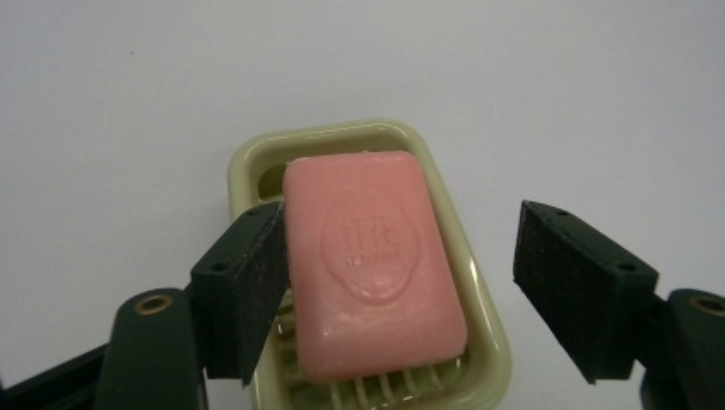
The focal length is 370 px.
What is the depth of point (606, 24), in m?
0.28
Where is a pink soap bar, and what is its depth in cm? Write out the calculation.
Position in the image: (371, 260)
Endpoints: (361, 153), (385, 374)
Size in pixels = sqrt((385 - 361)**2 + (374 - 153)**2) = 222 px
Physical size ~ 7.8 cm
Distance = focal length * physical size / size in pixels = 370 * 7.8 / 222 = 13.0 cm
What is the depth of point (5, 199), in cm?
16.6
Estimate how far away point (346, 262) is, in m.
0.12
